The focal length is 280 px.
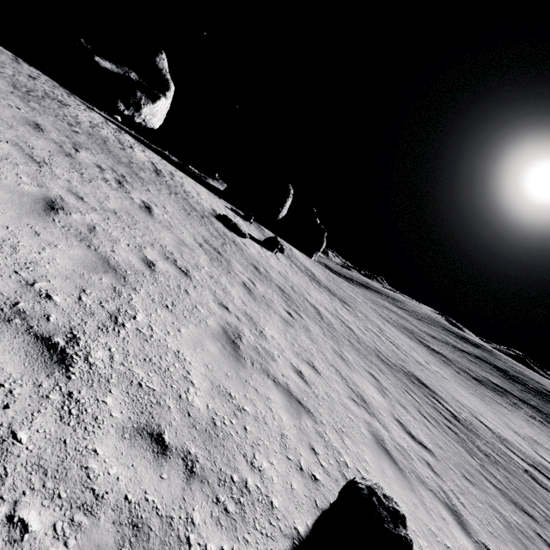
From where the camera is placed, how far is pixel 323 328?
12.2 m

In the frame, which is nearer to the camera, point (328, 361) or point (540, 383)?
point (328, 361)

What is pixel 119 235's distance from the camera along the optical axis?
6.02 m

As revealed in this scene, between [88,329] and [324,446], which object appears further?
[324,446]

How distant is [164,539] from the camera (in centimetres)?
213

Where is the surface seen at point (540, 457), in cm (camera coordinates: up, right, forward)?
(-1106, 1611, 1666)

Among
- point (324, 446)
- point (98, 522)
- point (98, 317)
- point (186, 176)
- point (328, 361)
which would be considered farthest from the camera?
point (186, 176)

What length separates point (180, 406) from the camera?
331cm

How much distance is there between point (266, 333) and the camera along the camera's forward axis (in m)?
7.21

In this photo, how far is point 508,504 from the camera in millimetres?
8109

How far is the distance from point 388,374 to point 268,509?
1153 centimetres

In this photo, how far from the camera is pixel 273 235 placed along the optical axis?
36.8 meters

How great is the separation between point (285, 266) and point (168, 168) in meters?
12.2

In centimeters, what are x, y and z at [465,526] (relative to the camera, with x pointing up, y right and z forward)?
(-502, 380, 550)

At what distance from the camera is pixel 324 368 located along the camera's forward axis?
25.9ft

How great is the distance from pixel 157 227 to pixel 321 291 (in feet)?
59.7

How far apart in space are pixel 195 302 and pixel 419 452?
276 inches

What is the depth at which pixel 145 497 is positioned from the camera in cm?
228

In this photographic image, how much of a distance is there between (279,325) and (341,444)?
3.95 meters

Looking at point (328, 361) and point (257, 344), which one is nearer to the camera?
point (257, 344)

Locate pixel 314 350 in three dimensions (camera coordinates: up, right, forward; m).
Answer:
(-2.39, 1.27, 8.73)

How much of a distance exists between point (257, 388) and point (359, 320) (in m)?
20.6

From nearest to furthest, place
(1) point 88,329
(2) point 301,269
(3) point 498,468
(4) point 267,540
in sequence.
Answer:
(4) point 267,540, (1) point 88,329, (3) point 498,468, (2) point 301,269
